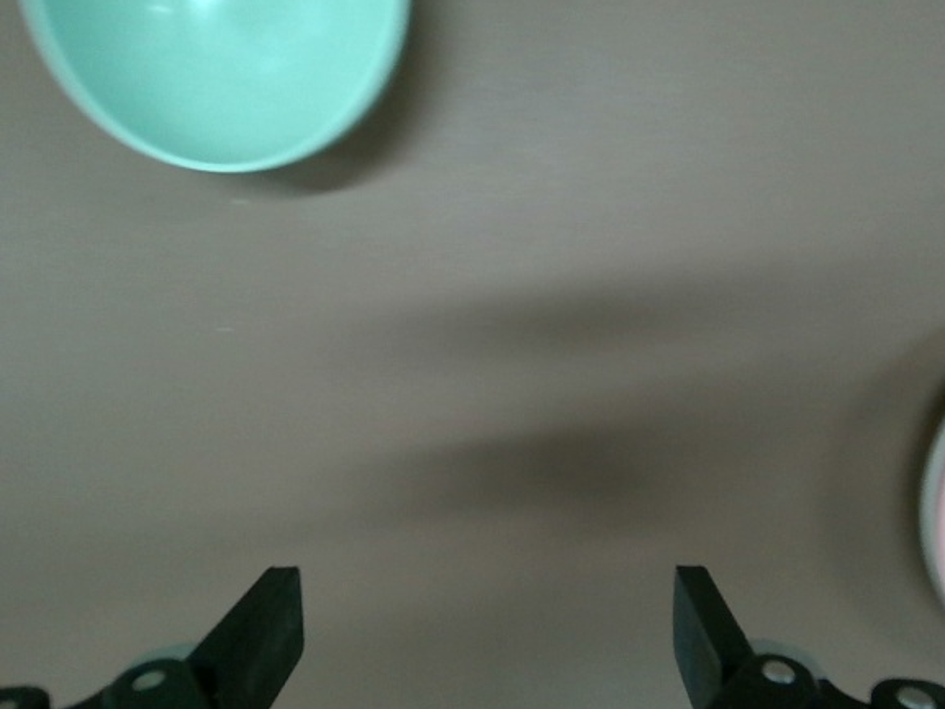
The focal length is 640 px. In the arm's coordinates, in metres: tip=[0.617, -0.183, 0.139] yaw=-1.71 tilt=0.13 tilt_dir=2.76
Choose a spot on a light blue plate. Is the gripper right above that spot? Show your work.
Light blue plate: at (223, 56)
Spot straight below the gripper: (517, 406)
Offset right in the image ≈ -0.121 m
Offset up in the image ≈ 0.161 m
Image right, in the arm's axes = (cos(yaw), sin(yaw)) = (cos(-1.71), sin(-1.71)) = (-0.139, -0.990)
Image up, in the arm's axes = (-sin(yaw), cos(yaw)) = (0.990, -0.139)
Move = offset right · image right + offset up · image up = -0.121 · (-0.139, -0.990) + 0.161 · (0.990, -0.139) = (0.176, 0.097) m
New position = tip + move = (0.617, -0.183) + (0.176, 0.097) = (0.793, -0.086) m
Length of the move = √(0.176² + 0.097²) = 0.201 m
Lined up (within 0.02 m)? 0.201 ≥ 0.02, so no
